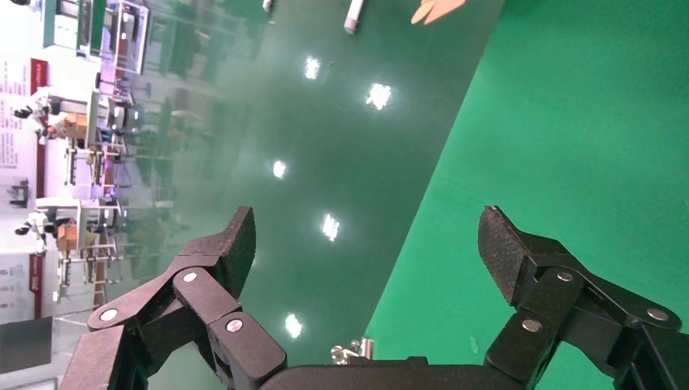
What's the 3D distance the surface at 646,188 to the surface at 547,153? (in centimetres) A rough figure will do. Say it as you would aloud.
Seven centimetres.
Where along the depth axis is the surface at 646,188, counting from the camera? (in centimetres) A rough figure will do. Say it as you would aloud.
Twenty-four centimetres.
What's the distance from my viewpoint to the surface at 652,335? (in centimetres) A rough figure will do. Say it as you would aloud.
Nine centimetres.
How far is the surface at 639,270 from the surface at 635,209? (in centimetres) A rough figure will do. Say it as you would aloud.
Four centimetres.
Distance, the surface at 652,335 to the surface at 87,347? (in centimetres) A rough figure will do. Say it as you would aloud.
Fourteen centimetres.
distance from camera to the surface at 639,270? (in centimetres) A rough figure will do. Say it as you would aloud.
Twenty-four centimetres.
